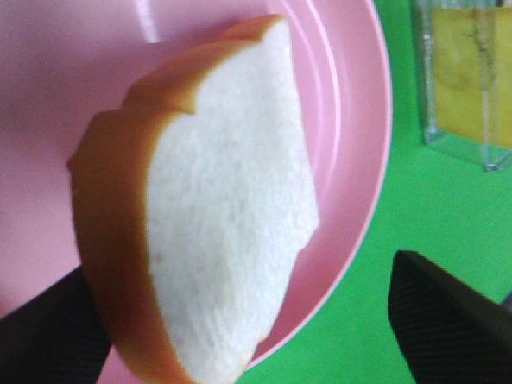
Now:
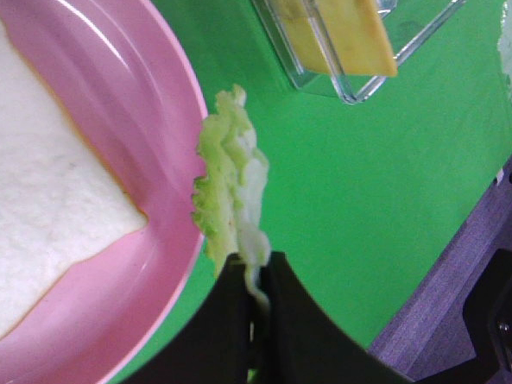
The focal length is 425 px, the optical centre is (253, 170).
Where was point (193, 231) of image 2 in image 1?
[345, 249]
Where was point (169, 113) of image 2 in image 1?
[350, 140]
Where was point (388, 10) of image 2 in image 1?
hidden
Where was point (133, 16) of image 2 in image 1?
[362, 53]
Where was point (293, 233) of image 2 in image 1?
[384, 272]
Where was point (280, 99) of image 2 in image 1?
[409, 150]
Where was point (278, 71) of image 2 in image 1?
[415, 125]
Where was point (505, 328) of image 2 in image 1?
out of view
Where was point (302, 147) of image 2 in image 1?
[412, 196]
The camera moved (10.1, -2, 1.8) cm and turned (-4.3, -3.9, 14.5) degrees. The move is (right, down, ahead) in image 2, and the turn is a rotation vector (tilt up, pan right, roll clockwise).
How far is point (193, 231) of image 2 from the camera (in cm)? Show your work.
In image 1: (345, 249)
Lens distortion: small
With the camera's turn undone = (345, 249) rotated by (4.3, 3.9, -14.5) degrees = (388, 189)
Parallax in x = 388 − 193 = 195 px
Pixels from centre = 388 − 253 = 135 px
Depth = (focal length × move right − pixels from centre × move ahead) / parallax = (425 × 10.1 − 135 × 1.8) / 195 = (4292.5 − 243) / 195 = 4049.5 / 195 = 20.8 cm
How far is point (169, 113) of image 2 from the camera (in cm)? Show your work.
In image 1: (350, 140)
Lens distortion: small
With the camera's turn undone = (350, 140) rotated by (4.3, 3.9, -14.5) degrees = (367, 79)
Parallax in x = 367 − 169 = 198 px
Pixels from centre = 367 − 253 = 114 px
Depth = (focal length × move right − pixels from centre × move ahead) / parallax = (425 × 10.1 − 114 × 1.8) / 198 = (4292.5 − 205.2) / 198 = 4087.3 / 198 = 20.6 cm
